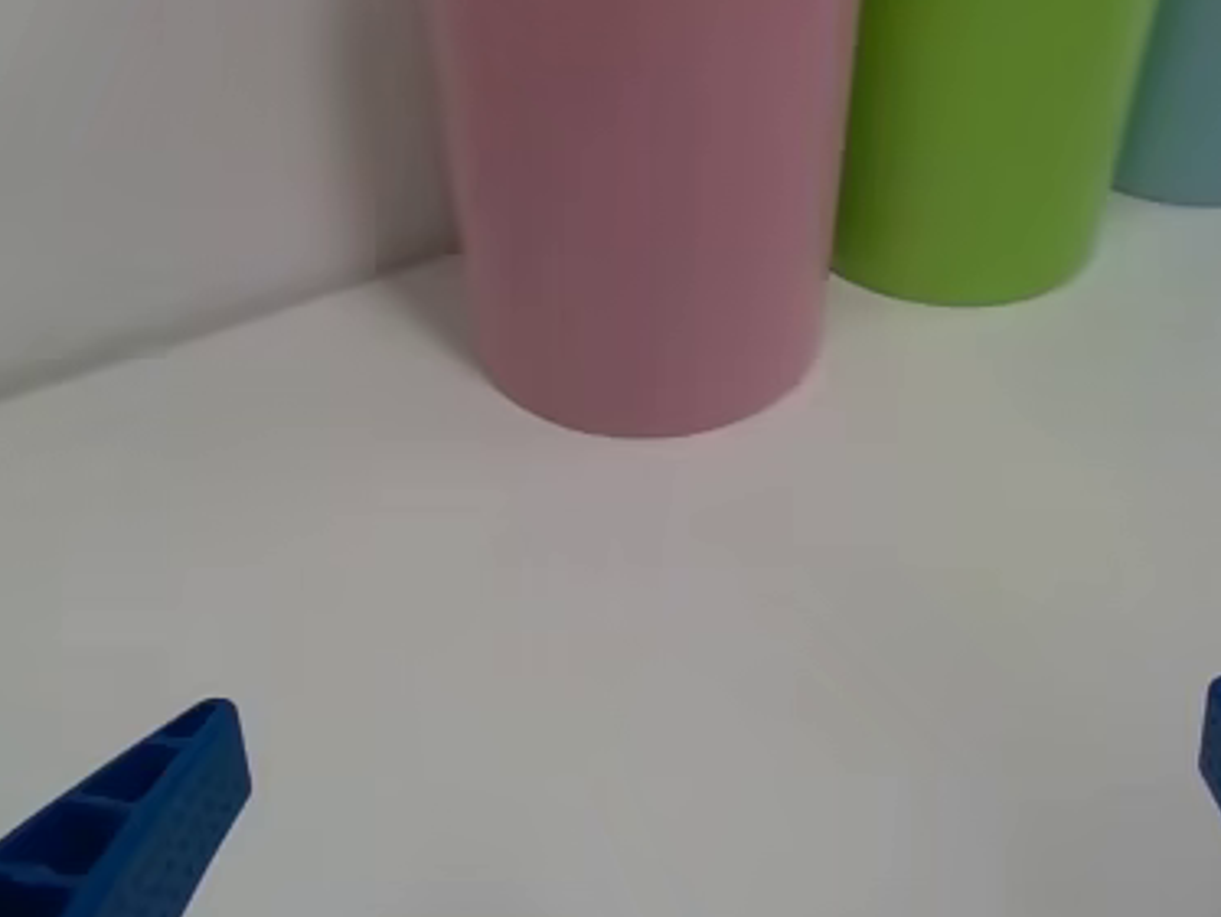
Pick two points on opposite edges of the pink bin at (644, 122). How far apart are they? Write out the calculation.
Physical span ≈ 14.2 cm
Edges: (441, 77), (845, 93)
Span in the image = √((845 − 441)² + (93 − 77)²) = 404 px
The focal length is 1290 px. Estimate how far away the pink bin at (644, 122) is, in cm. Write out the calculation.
Depth = focal length × physical span ÷ span in the image = 1290 × 14.2 ÷ 404 = 45.3 cm
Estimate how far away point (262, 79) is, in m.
0.508
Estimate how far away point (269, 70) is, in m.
0.507
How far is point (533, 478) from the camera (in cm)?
48.5
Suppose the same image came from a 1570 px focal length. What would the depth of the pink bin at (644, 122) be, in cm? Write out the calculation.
Depth = focal length × physical span ÷ span in the image = 1570 × 14.2 ÷ 404 = 55.2 cm
